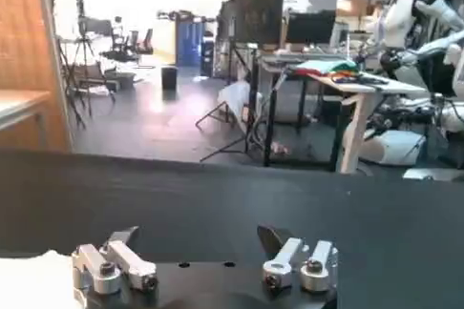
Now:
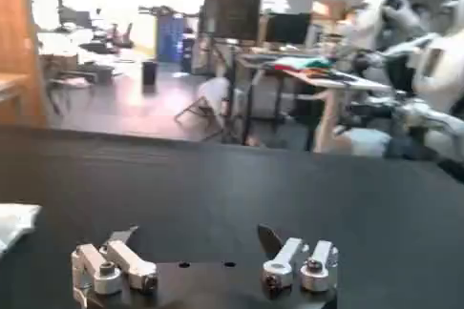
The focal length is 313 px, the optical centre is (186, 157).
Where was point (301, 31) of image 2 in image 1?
[324, 31]
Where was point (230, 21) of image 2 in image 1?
[250, 25]
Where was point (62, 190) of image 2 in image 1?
[80, 229]
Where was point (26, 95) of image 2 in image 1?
[48, 112]
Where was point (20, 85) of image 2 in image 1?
[42, 102]
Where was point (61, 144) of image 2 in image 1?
[80, 172]
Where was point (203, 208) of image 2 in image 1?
[231, 249]
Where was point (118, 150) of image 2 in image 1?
[139, 178]
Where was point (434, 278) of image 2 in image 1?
out of view
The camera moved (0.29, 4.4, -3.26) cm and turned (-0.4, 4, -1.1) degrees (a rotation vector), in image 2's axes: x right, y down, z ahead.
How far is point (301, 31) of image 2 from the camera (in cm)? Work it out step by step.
Match in image 1: (324, 31)
Lens distortion: small
With the camera's turn undone = (324, 31) rotated by (0.4, -4, 1.1) degrees = (301, 34)
Shift in y = 34 - 31 = 3 px, too small to triangulate
Depth ≈ 407.5 cm
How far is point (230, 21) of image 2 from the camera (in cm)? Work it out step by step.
Match in image 1: (250, 25)
Lens distortion: small
With the camera's turn undone = (250, 25) rotated by (0.4, -4, 1.1) degrees = (230, 25)
Shift in y = 25 - 21 = 4 px, too small to triangulate
Depth ≈ 219.6 cm
